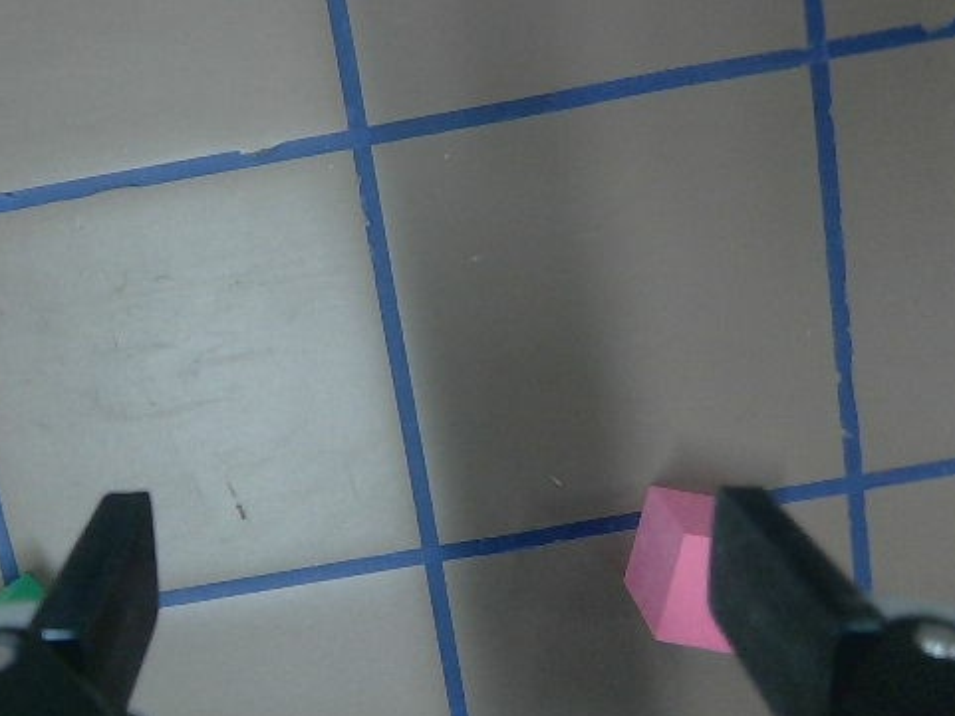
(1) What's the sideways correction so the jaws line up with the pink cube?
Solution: 0.133 metres right
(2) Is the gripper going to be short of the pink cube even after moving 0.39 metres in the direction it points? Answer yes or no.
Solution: no
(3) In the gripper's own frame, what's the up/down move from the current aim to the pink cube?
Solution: 0.164 metres down
